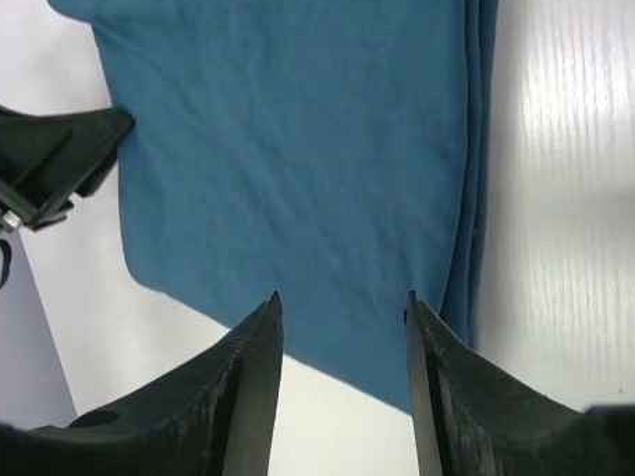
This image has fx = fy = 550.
[request] closer to camera: the surface at (153,267) or the surface at (598,60)?
[reply] Pretty sure it's the surface at (598,60).
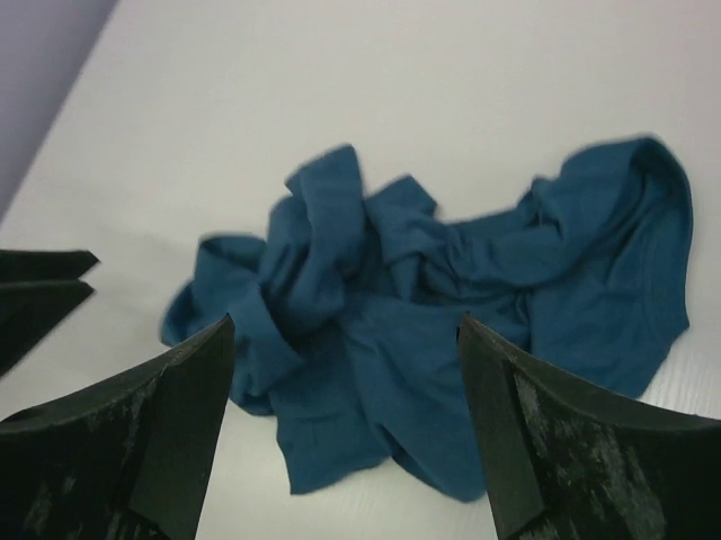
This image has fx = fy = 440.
[request] closer to camera: the surface at (90,336) or the surface at (631,59)?
[reply] Pretty sure it's the surface at (631,59).
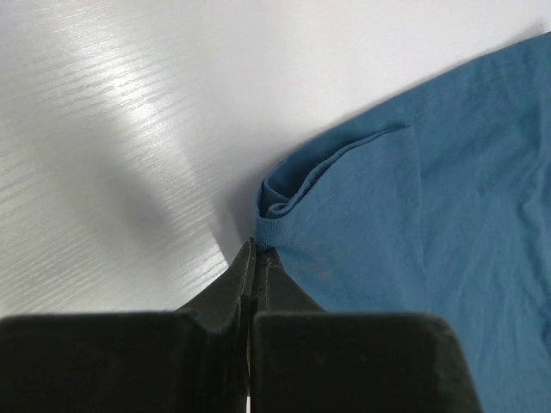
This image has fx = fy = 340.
[request] closer to camera: the surface at (79,19) or the surface at (355,311)?
[reply] Pretty sure it's the surface at (79,19).
